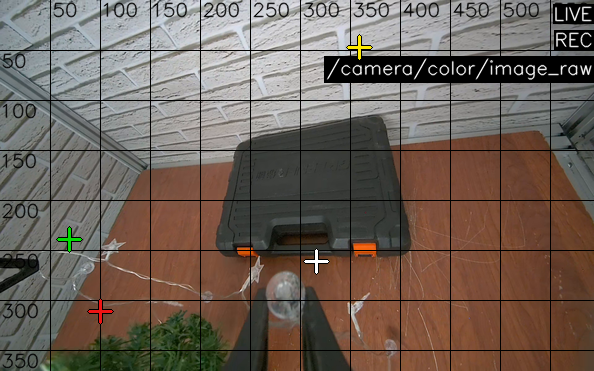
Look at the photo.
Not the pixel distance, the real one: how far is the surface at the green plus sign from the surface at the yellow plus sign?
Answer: Looks like 875 mm.
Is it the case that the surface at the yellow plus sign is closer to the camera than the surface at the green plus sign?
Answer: Yes.
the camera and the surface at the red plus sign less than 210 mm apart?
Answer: No.
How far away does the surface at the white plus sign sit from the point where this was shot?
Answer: Close to 416 mm.
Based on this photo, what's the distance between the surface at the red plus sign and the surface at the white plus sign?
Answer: Somewhere around 570 mm.
